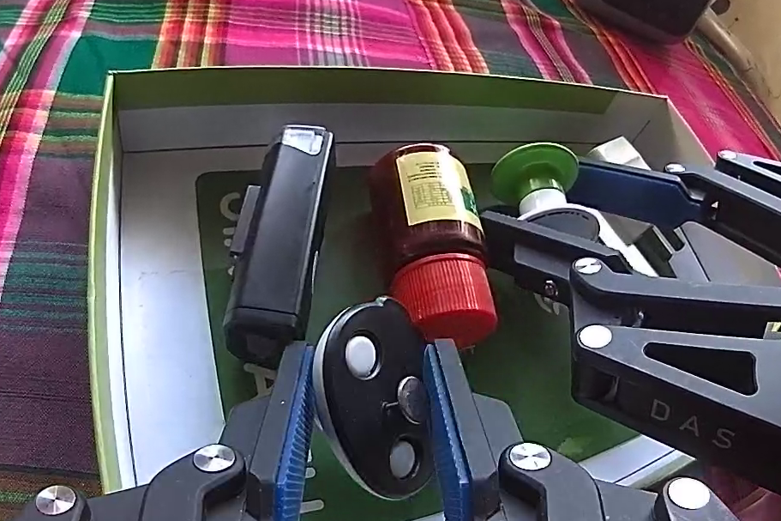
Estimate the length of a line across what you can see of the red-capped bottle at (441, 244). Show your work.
True size: about 2.9 cm
Opposite edges: (383, 257), (482, 236)
Size in the image = sqrt((482 - 383)^2 + (257 - 236)^2) = 101 px
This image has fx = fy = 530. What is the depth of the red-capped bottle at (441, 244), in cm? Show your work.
Distance = focal length * true size / size in the image = 530 * 2.9 / 101 = 15.2 cm
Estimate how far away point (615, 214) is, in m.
0.18
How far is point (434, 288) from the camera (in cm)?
13.6
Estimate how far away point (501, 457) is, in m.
0.08
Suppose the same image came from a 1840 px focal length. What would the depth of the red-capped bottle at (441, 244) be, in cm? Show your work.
Distance = focal length * true size / size in the image = 1840 * 2.9 / 101 = 52.8 cm
